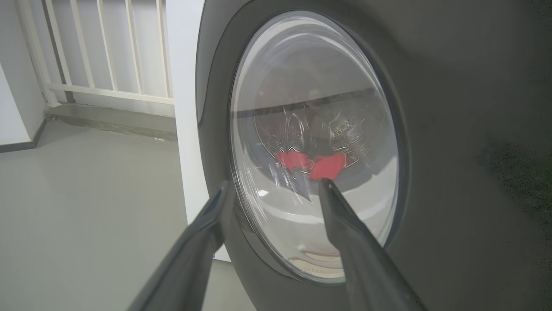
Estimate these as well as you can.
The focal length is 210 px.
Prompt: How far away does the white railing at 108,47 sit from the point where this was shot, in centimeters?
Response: About 108.1 centimeters.

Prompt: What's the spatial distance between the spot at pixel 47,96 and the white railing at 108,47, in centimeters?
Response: About 53.1 centimeters.

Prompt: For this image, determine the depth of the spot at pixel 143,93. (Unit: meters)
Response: About 1.181 meters.

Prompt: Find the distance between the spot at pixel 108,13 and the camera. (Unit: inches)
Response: About 39.6 inches.

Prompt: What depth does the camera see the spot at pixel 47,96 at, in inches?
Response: About 46.5 inches.

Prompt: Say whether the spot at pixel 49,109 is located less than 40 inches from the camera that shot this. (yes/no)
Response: No.

